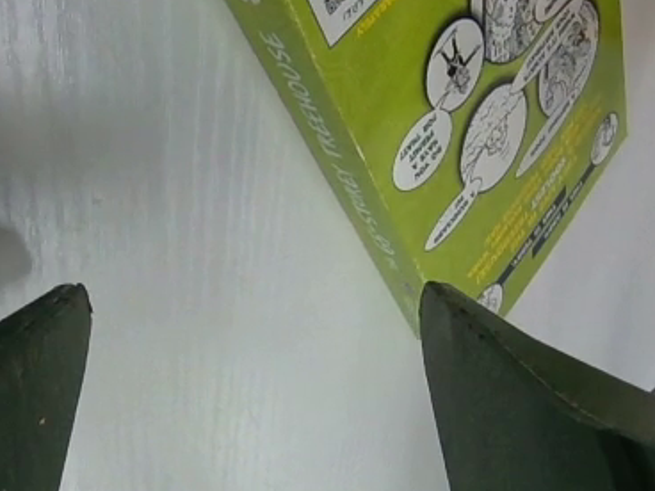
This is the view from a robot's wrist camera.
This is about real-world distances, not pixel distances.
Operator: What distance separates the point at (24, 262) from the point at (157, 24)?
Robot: 6.1 cm
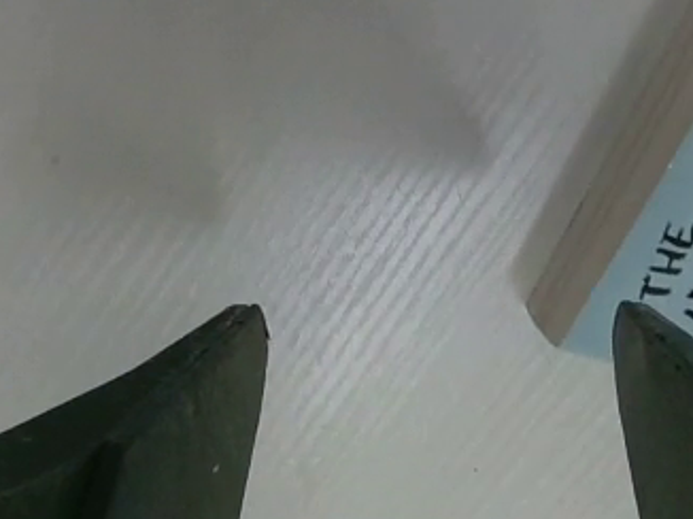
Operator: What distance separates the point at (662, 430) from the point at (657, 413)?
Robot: 0.3 cm
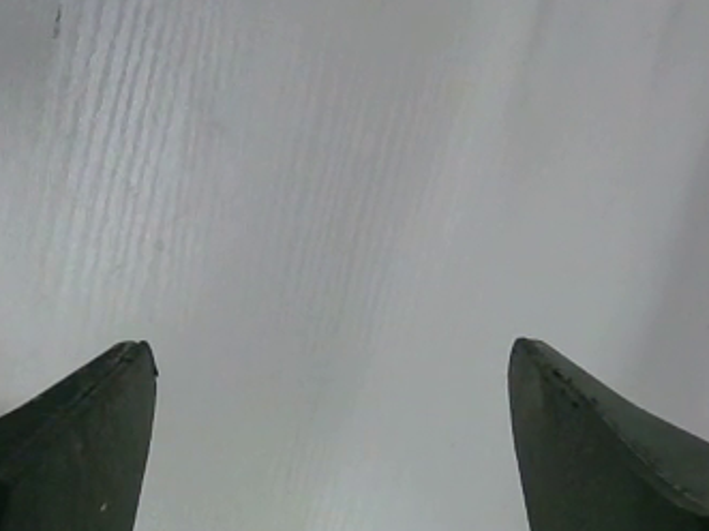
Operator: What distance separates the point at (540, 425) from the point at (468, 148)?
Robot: 17.2 cm
